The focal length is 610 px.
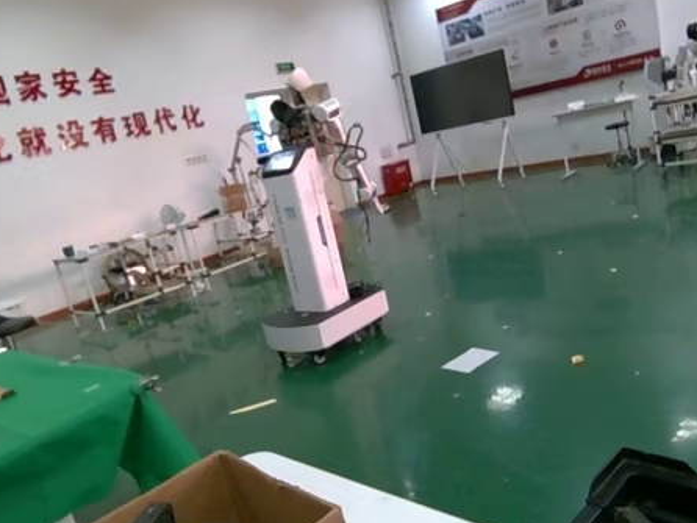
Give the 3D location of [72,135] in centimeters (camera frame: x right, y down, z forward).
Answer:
(-289.3, -132.9, 641.9)

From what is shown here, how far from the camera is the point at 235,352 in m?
4.046

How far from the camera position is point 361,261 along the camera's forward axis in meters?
5.682

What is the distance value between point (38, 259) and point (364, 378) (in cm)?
444.2

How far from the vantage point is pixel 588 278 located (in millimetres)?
3777

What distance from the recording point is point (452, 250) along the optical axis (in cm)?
527.8

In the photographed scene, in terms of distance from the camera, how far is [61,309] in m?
6.240

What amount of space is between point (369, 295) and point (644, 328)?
1.499 metres

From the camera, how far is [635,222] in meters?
4.761

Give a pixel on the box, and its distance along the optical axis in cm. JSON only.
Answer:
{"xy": [219, 494], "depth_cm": 77.1}

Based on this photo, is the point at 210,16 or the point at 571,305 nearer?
the point at 571,305

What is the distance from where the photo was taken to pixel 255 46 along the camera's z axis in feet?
25.832

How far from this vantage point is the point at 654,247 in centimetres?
408.8

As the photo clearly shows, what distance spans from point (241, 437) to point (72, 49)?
5358 mm

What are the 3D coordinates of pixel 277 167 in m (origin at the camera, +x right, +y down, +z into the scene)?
(-0.398, -0.526, 3.446)

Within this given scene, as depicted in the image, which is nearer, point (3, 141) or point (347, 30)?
point (3, 141)

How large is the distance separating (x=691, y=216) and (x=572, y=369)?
2643mm

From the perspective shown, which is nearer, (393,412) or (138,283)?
(393,412)
